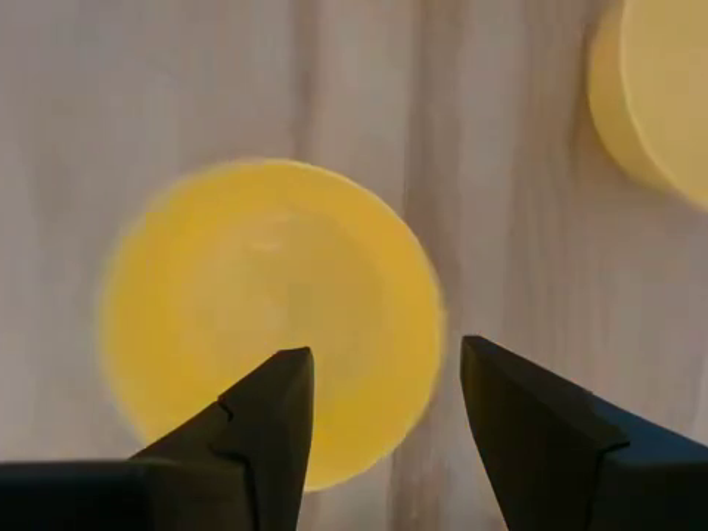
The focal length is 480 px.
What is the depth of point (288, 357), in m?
0.10
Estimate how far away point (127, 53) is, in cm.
19.3
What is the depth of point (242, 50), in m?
0.19
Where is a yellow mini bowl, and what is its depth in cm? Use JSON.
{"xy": [269, 316], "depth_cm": 20.4}
